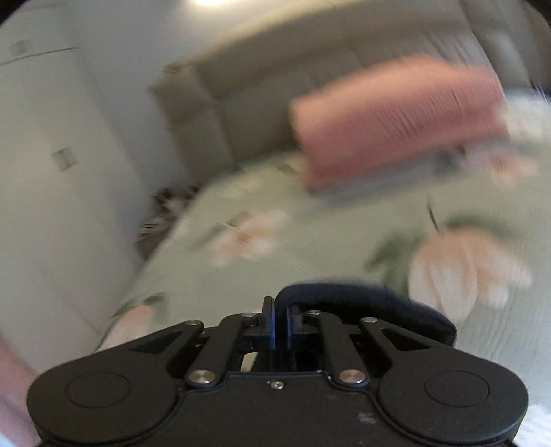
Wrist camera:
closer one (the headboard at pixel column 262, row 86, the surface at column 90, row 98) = the headboard at pixel column 262, row 86
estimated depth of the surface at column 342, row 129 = 53.6 centimeters
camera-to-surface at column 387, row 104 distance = 48.7 centimeters
